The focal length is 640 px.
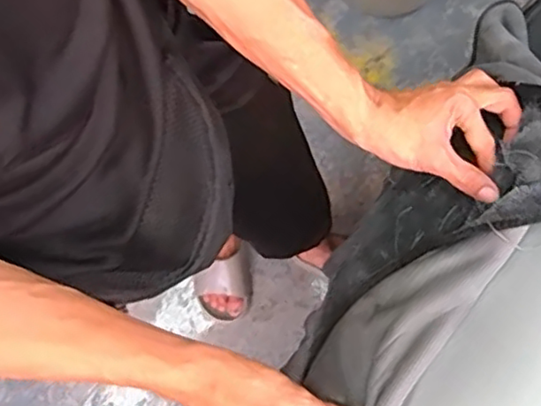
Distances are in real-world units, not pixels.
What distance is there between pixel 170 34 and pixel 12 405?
1.168 metres

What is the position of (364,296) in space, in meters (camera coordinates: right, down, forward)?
(0.083, 0.082, 0.553)

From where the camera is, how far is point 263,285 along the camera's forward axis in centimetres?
143.0

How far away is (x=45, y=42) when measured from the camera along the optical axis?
0.361 meters

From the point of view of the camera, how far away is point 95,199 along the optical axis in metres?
0.504

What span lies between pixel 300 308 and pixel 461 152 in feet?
3.152

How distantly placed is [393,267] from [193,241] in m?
0.173

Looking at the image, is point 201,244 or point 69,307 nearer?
point 69,307

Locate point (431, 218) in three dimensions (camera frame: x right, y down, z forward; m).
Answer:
(0.145, 0.014, 0.564)

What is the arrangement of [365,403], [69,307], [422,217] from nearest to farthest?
[69,307], [365,403], [422,217]

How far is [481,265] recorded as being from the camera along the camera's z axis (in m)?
0.475

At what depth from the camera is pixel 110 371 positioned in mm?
439

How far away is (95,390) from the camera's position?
1428 mm

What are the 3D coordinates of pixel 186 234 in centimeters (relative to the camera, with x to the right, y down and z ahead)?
(-6.7, 2.6, 52.9)

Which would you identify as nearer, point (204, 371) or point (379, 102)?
point (204, 371)

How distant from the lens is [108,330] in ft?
1.462

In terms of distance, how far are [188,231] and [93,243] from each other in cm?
7.6

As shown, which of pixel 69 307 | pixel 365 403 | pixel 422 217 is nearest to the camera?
pixel 69 307

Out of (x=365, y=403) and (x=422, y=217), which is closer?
(x=365, y=403)

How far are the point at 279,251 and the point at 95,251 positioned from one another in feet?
1.526

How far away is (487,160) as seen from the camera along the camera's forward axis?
519 mm

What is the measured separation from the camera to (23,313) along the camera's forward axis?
0.424 m

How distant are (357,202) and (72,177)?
104.4 centimetres
